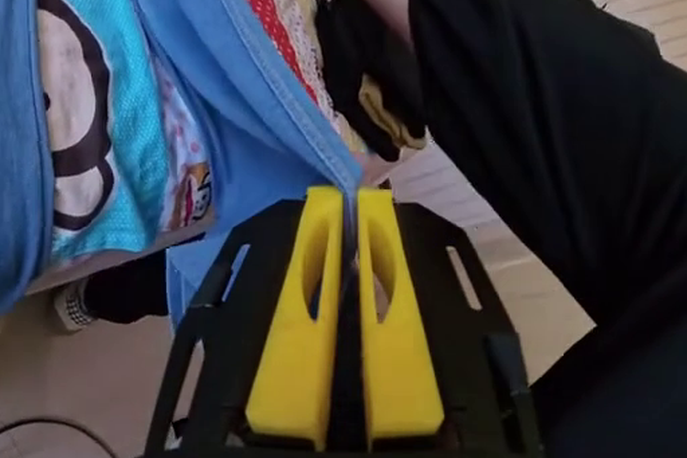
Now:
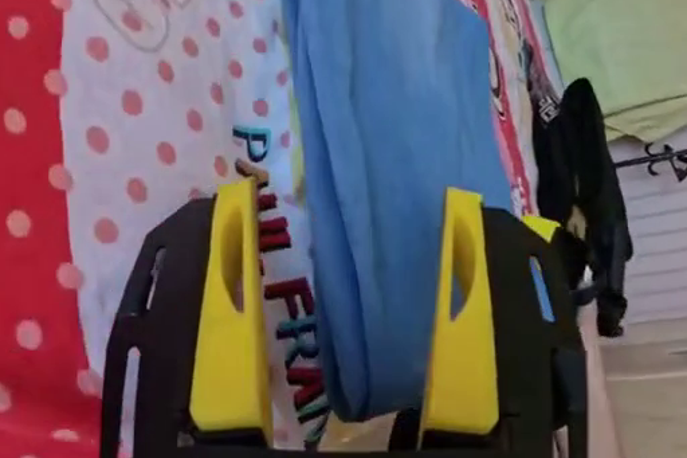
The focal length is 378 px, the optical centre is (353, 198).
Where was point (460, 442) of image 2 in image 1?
on the gripper
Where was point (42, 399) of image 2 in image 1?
moved
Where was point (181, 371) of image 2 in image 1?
on the gripper
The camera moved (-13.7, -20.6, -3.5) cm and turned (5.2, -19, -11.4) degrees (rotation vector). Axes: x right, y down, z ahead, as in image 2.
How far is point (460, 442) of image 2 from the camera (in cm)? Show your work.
Same point in image 1: it moves with the camera, so can't triangulate
Depth by eye ~ 5.9 cm
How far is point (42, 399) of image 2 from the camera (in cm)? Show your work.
Same point in image 1: it moved, so can't triangulate
Depth by eye ~ 7.4 cm
